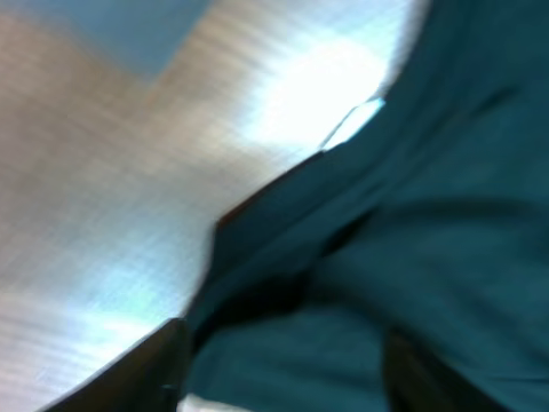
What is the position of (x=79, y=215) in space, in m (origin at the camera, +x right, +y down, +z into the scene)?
(-0.088, 0.004, 0.170)

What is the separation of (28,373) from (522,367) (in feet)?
0.92

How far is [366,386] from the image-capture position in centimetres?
21.3

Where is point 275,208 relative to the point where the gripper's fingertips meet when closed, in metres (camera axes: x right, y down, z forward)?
(-0.002, -0.033, 0.084)

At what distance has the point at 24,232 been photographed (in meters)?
0.17

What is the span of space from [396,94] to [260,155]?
6.9 cm

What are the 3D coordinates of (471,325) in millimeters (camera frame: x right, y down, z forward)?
(115, 70, 211)

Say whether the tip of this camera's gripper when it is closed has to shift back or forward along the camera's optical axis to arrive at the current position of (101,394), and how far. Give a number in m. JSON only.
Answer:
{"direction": "back", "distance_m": 0.036}

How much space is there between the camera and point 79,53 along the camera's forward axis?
15.1 centimetres

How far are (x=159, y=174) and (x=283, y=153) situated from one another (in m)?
0.06

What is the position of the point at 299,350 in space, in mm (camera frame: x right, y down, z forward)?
(13, 78, 199)

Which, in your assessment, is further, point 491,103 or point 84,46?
point 491,103

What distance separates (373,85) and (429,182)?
2.23 inches

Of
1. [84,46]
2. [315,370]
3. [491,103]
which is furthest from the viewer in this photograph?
[315,370]

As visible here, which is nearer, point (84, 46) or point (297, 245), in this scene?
point (84, 46)

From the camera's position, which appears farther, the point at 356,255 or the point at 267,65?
the point at 356,255

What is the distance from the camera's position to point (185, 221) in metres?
0.18

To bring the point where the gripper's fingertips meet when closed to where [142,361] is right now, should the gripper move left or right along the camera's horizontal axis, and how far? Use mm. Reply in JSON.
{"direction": "left", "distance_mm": 27}

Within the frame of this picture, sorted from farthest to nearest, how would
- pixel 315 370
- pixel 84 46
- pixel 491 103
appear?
1. pixel 315 370
2. pixel 491 103
3. pixel 84 46

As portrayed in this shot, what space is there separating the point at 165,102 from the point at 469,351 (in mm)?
217

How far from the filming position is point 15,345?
18.5 centimetres

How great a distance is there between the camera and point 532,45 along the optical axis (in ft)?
0.56

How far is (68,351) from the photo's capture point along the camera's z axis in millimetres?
189

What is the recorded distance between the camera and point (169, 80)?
15.7cm

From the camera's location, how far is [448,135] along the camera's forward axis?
179 mm

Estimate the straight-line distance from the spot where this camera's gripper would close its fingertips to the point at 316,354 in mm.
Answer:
119

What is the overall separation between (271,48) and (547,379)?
10.30 inches
